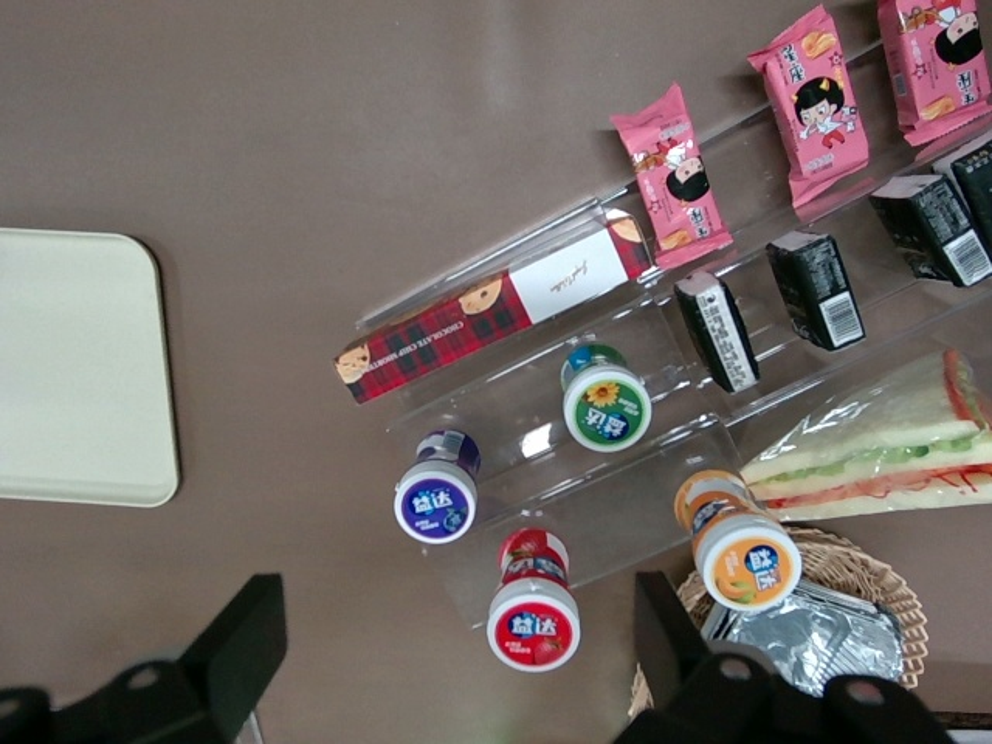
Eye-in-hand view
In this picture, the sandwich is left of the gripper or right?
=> Right.
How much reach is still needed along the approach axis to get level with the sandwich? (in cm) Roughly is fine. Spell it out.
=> Sixteen centimetres.
